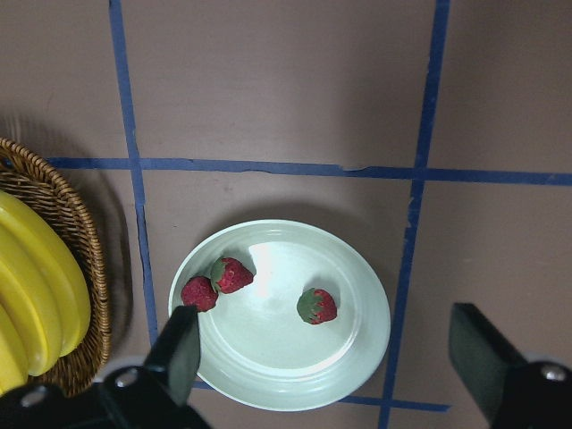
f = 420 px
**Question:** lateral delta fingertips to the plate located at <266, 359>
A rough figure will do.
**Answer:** Left by 4 cm.

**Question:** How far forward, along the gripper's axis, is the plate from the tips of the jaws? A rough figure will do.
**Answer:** 22 cm.

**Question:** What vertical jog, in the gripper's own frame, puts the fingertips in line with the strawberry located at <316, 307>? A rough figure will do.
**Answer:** Down by 8 cm.

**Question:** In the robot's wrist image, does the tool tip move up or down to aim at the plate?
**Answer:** Down.

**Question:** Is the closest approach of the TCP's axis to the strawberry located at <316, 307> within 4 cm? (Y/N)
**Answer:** N.

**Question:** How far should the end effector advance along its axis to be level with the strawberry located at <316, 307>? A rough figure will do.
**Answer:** 18 cm.

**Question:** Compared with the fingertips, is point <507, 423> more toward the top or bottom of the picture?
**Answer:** Bottom.

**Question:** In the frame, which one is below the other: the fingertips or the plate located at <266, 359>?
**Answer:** The plate located at <266, 359>.

